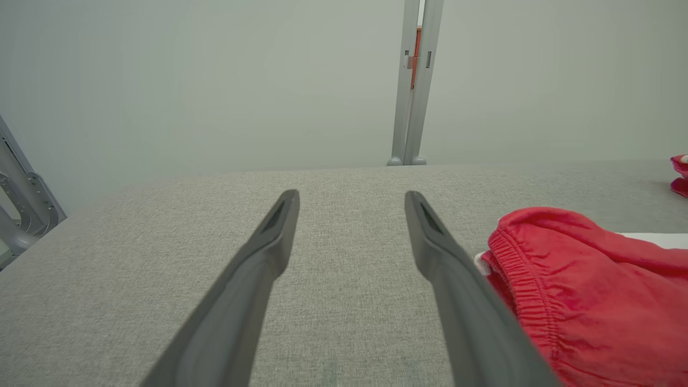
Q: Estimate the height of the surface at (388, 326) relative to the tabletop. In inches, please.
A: around 0 in
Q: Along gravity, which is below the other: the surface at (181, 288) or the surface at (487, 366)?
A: the surface at (181, 288)
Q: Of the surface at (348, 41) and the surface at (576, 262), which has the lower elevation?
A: the surface at (576, 262)
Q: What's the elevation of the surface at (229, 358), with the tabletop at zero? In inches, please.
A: around 5 in
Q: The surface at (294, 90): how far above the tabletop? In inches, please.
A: around 2 in
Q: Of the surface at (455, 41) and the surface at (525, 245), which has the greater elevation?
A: the surface at (455, 41)
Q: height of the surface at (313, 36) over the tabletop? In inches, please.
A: around 6 in
